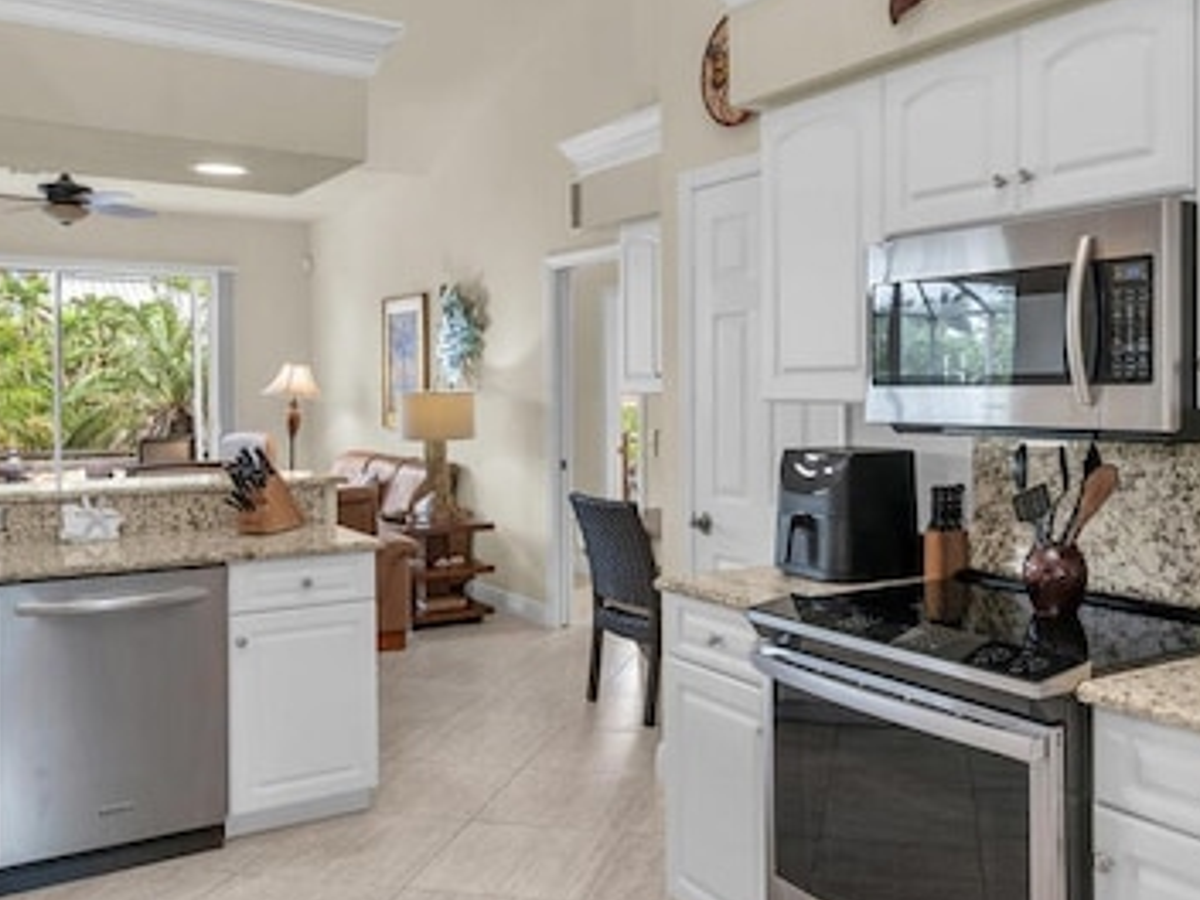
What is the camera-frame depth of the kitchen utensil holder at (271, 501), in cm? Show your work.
Edges: (237, 518), (305, 518)
Physical size across the view ≈ 23.5 cm
Size in pixels = 305 − 237 = 68 px
Focal length ≈ 1140 px
Distance = focal length × physical size ÷ size in pixels = 1140 × 23.5 ÷ 68 = 394.0 cm
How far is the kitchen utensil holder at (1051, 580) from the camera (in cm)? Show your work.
Edges: (1055, 543), (1055, 617)
Physical size across the view ≈ 14.9 cm
Size in pixels = 617 − 543 = 74 px
Distance = focal length × physical size ÷ size in pixels = 1140 × 14.9 ÷ 74 = 229.5 cm
